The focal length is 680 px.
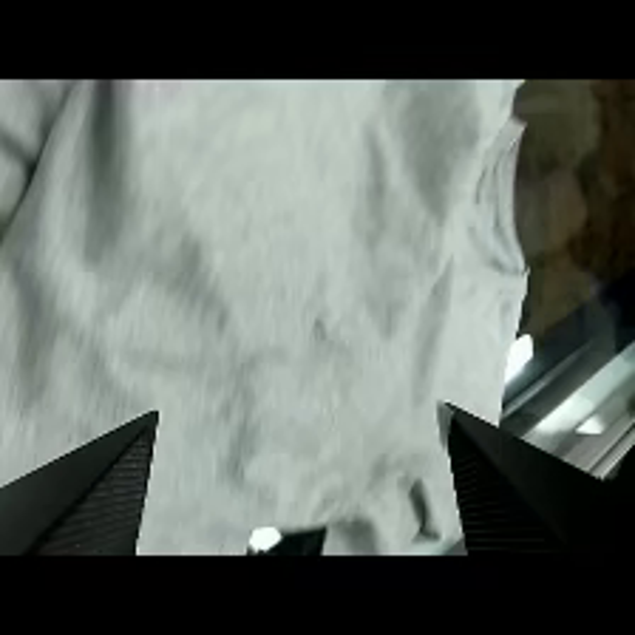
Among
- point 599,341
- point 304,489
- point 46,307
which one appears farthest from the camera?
point 599,341

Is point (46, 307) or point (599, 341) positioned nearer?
point (46, 307)

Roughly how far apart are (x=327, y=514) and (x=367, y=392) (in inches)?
3.18

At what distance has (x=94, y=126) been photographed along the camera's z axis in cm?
30.0

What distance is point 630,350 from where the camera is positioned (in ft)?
2.399

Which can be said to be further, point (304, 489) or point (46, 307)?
point (304, 489)

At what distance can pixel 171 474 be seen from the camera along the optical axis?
1.131 ft

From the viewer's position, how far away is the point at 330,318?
0.404 meters

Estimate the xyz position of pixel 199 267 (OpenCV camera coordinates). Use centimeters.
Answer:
(-4.8, -3.0, 33.9)

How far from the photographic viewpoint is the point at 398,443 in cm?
45.7

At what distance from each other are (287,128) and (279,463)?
0.607ft

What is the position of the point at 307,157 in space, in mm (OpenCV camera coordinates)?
(7, -96, 380)

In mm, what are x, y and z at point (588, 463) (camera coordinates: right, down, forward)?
(300, 138, 697)

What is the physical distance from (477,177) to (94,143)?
0.948 ft

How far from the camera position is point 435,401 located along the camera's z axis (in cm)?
49.1

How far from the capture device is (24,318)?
0.929 feet

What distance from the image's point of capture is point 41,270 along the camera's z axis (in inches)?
11.27

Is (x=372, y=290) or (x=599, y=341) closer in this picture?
(x=372, y=290)

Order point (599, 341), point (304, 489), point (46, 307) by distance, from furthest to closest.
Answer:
1. point (599, 341)
2. point (304, 489)
3. point (46, 307)

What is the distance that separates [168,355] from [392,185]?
0.187 m

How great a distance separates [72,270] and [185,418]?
9.5 centimetres

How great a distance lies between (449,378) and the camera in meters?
0.502

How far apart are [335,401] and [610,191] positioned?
417 mm
